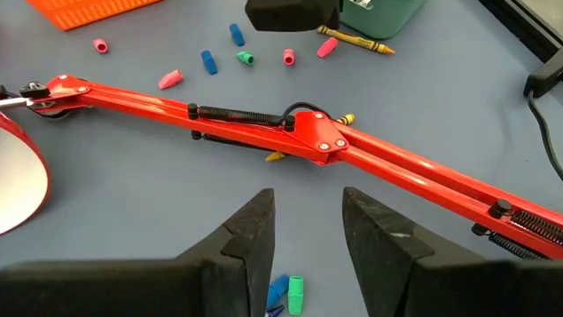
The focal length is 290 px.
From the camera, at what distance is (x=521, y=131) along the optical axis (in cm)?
27.5

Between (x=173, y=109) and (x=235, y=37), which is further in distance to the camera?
(x=235, y=37)

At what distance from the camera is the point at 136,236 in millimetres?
219

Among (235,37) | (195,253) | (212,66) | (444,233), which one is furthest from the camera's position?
(235,37)

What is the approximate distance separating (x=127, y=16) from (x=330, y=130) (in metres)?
0.286

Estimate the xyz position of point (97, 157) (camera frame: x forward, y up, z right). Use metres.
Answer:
(0.249, 0.001, -0.160)

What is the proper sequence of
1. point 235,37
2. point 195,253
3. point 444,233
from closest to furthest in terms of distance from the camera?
1. point 195,253
2. point 444,233
3. point 235,37

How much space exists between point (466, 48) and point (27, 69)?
0.477 meters

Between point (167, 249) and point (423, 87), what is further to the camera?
point (423, 87)

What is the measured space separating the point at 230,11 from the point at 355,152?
0.811 ft

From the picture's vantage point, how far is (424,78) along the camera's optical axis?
0.995ft

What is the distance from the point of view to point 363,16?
30.8 cm

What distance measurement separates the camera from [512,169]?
256mm

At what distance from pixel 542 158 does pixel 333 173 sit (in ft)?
0.638

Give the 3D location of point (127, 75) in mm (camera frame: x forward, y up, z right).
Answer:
(293, 85, -158)

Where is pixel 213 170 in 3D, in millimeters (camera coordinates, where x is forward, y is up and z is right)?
(247, -10, -58)

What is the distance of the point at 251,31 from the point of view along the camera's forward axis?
330mm

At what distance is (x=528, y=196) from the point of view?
0.244 m

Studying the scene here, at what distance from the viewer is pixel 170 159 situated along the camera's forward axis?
25.0cm

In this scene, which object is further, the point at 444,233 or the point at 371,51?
the point at 371,51

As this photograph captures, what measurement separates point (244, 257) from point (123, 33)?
1.156 feet

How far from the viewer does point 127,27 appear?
327mm

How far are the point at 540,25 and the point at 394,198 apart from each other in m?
0.284
